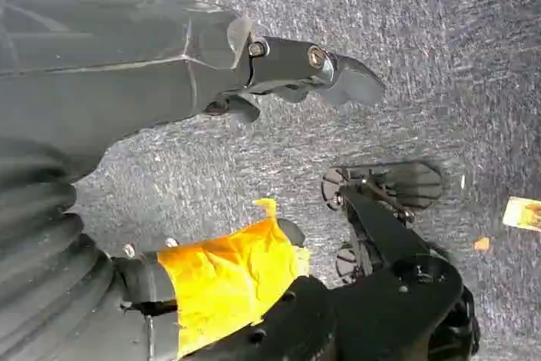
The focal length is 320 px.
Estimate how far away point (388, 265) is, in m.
0.304
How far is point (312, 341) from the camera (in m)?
0.161
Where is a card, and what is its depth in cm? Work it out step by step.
Location: (535, 215)
Opposite edges: (532, 230), (537, 200)
Size in pixels = √((537 - 532)² + (230 - 200)²) = 30 px
Actual size ≈ 5.9 cm
Distance = focal length · actual size / size in pixels = 320 · 5.9 / 30 = 62.9 cm
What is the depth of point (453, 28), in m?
0.570
